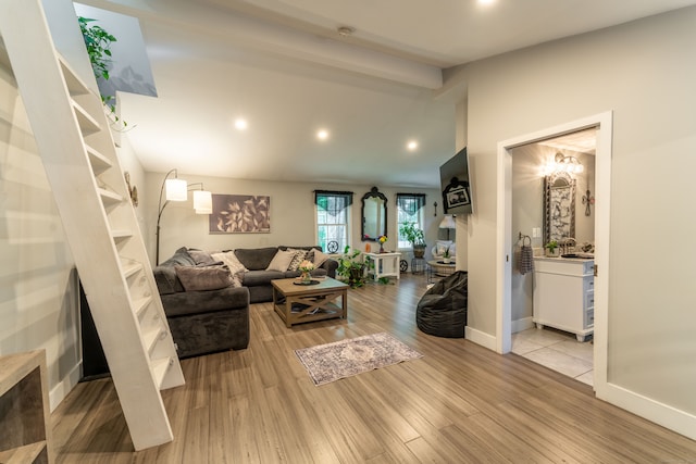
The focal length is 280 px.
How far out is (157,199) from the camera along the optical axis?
5.23 meters

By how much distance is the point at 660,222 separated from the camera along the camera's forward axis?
5.69 feet

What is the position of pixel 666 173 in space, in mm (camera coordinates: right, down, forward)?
(1934, -357, 1709)

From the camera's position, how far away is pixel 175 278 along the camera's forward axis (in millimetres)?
2723

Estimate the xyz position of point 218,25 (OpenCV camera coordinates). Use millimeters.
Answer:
(-1037, -1648, 2242)

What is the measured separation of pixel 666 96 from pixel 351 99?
299 centimetres

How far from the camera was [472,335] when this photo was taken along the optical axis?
9.84 ft

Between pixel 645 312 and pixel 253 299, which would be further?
pixel 253 299

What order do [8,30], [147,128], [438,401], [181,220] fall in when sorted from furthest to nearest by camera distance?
[181,220] → [147,128] → [438,401] → [8,30]

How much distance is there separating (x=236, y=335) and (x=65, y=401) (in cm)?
123

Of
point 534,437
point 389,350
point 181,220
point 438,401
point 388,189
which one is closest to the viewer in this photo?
point 534,437

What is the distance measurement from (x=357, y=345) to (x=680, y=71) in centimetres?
310

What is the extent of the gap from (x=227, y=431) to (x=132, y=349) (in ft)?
2.46

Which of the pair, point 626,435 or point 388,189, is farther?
point 388,189

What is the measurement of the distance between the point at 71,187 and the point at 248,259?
412 cm

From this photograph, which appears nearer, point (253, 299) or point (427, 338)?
point (427, 338)

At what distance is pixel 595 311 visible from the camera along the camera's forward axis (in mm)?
2021

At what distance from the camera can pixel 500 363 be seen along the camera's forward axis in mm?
2523

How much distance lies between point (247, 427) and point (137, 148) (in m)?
4.57

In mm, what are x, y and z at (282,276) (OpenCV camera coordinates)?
(-1158, 785, 4945)

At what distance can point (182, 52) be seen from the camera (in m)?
2.83

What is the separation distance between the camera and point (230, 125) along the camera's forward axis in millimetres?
4125

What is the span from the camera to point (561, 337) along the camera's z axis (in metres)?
3.11
